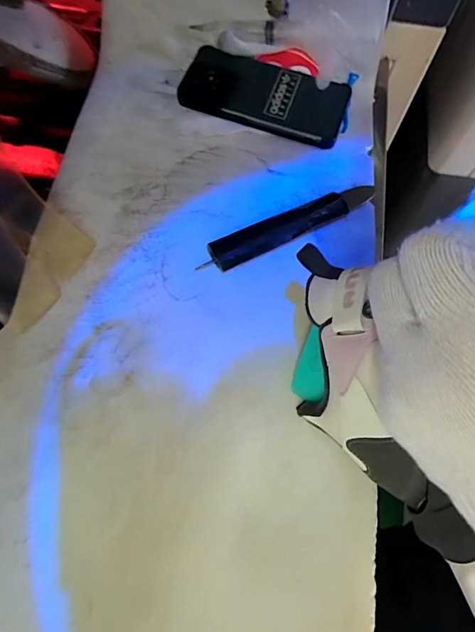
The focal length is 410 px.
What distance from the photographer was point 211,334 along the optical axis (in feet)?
1.062

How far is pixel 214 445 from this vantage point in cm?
29.1

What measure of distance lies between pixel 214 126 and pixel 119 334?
0.233 metres

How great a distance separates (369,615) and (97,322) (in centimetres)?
27.5

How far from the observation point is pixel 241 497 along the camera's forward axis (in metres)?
0.278

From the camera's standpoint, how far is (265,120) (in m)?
0.398

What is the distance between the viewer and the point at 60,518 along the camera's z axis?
26.6cm

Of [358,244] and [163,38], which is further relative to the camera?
[163,38]

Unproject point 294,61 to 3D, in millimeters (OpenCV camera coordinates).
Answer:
(60, -270, 429)

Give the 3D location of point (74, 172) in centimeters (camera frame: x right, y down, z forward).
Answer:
(-15.1, -13.3, 37.6)

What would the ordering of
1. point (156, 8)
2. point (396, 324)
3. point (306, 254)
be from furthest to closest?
point (156, 8) → point (306, 254) → point (396, 324)

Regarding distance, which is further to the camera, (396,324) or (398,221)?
(398,221)

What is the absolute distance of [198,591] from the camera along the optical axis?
0.823 feet

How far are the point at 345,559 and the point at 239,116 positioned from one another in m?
0.389

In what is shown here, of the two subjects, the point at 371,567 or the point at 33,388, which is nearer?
the point at 371,567

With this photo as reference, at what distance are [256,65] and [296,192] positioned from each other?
0.501ft

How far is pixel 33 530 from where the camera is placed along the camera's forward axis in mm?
263

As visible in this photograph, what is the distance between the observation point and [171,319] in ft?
1.071

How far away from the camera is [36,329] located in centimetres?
31.5

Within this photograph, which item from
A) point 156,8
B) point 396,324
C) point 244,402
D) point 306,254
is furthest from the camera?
point 156,8

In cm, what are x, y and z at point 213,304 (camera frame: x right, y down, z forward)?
(-2.0, -1.0, 33.6)

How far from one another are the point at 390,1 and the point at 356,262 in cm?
25.8
